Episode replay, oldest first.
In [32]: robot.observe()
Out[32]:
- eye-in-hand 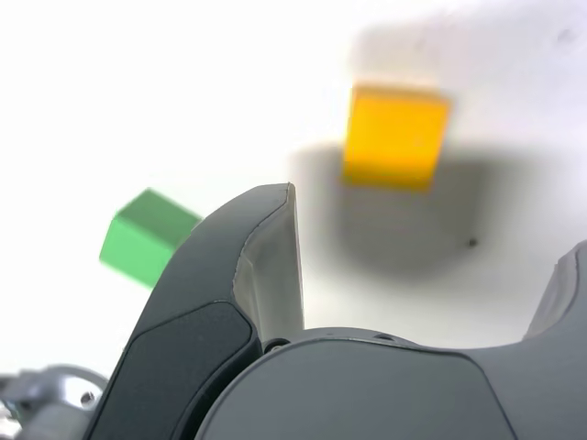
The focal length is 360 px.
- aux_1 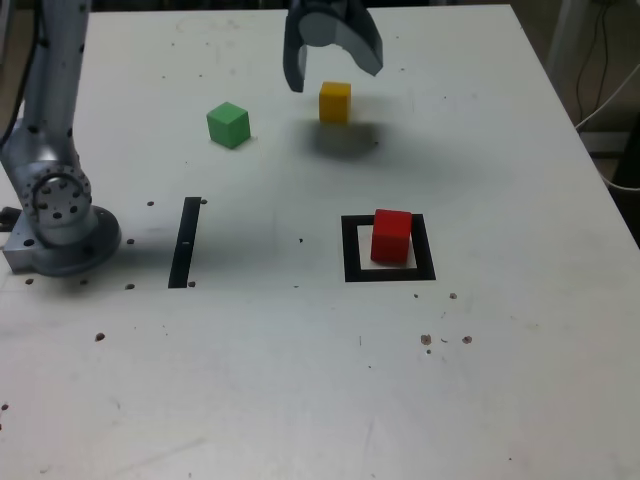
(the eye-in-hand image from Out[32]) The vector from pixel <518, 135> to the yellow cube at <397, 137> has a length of 7.6 centimeters.
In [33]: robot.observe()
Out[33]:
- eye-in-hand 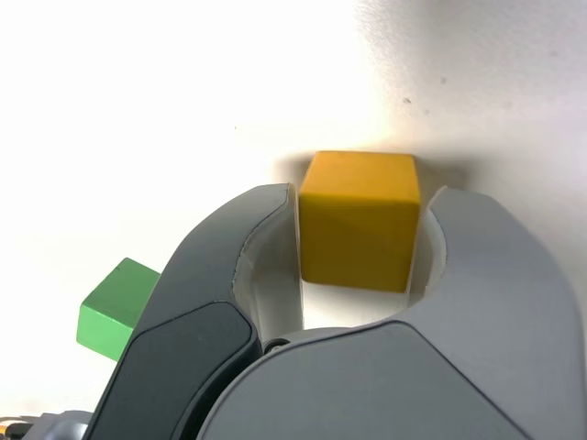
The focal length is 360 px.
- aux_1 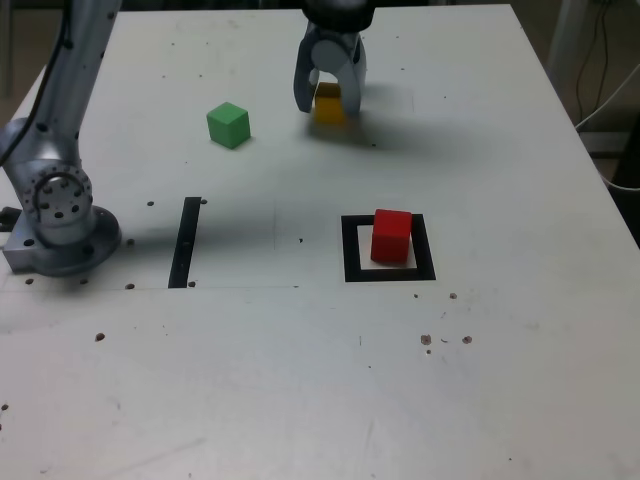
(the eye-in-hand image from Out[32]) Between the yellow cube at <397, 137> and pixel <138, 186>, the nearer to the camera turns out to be the yellow cube at <397, 137>.
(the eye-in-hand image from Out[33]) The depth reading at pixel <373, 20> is 12.2 centimeters.
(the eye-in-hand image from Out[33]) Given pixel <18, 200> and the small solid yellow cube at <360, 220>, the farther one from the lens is pixel <18, 200>.
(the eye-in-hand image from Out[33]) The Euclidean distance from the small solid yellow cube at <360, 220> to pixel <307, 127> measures 5.4 centimeters.
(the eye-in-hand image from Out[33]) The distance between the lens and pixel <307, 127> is 14.8 centimeters.
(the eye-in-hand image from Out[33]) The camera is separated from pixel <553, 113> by 12.6 centimeters.
